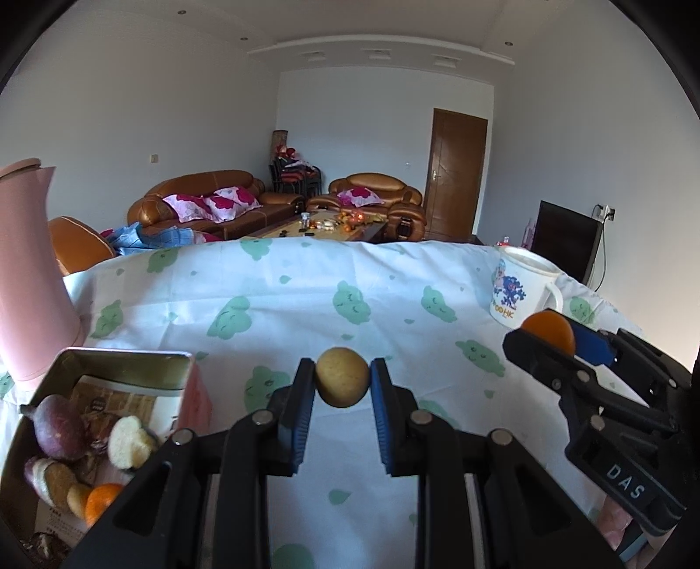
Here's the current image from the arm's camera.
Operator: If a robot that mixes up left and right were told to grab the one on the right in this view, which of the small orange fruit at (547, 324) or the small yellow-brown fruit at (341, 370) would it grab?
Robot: the small yellow-brown fruit
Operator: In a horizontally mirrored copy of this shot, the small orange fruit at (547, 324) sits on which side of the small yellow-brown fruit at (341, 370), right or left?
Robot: left
